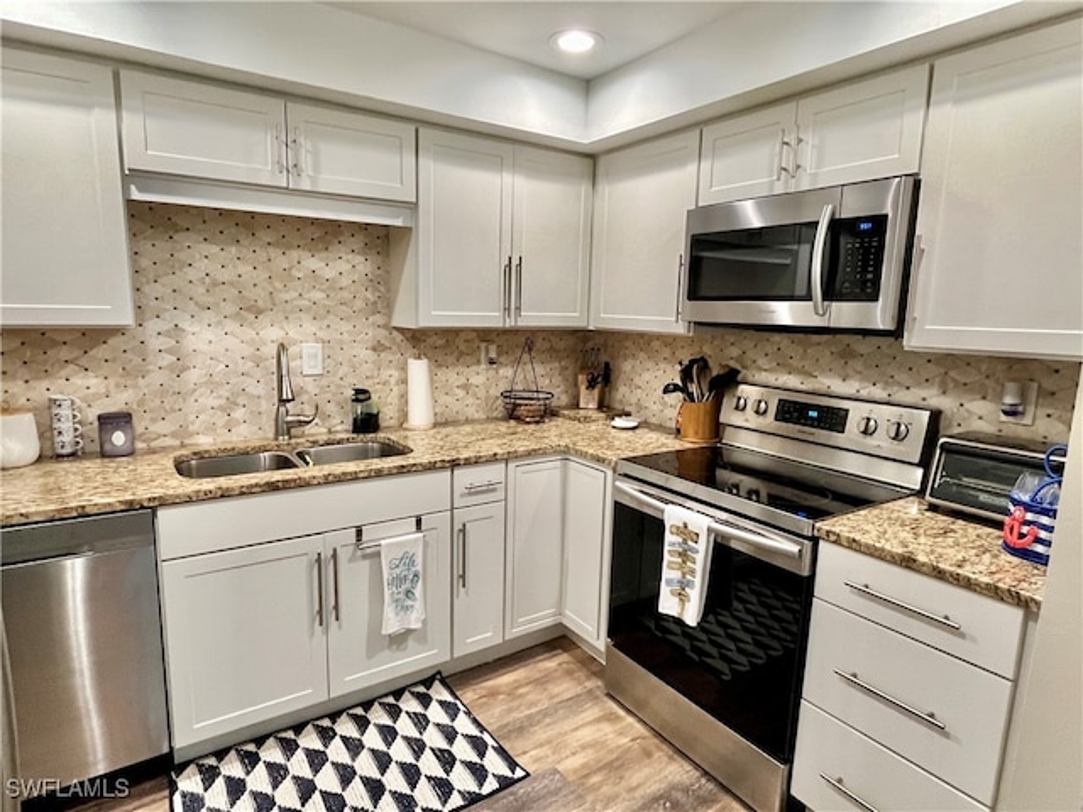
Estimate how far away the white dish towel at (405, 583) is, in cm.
218.9
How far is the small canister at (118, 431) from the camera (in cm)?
213.5
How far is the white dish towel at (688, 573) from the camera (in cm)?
193.8
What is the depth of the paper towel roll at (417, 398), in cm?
271.5
